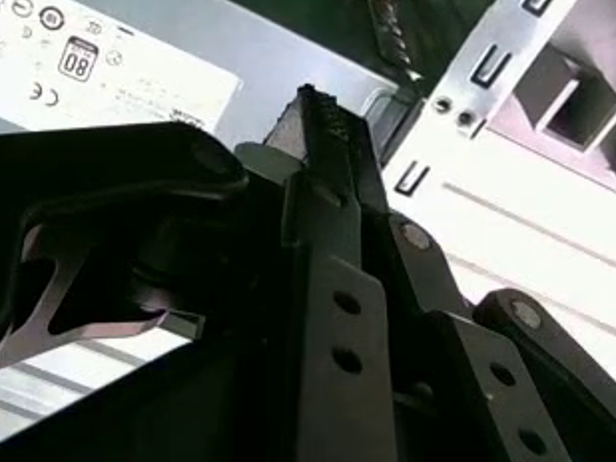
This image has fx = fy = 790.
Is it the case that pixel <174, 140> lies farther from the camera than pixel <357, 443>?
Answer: Yes.
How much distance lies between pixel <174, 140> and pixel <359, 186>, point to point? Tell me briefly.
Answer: I'd say 0.034m.
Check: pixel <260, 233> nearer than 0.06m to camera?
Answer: No.
